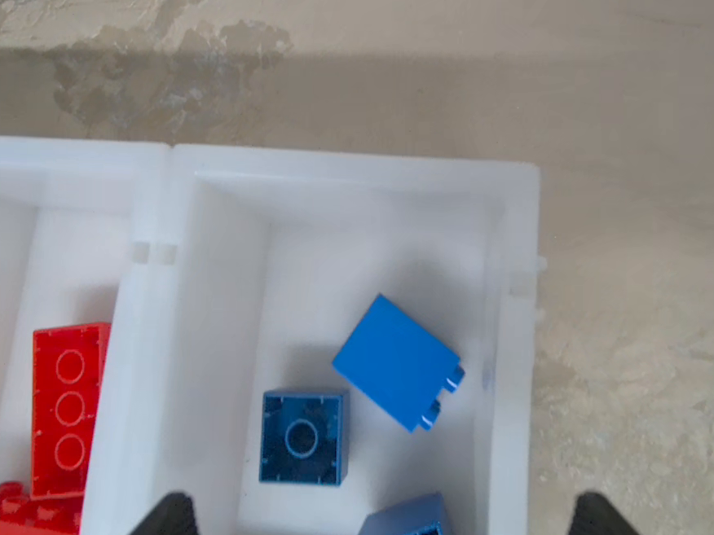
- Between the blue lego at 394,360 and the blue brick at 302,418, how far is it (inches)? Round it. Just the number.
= 2
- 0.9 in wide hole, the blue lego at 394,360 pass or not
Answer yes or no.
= No
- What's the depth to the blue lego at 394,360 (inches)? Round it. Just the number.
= 8
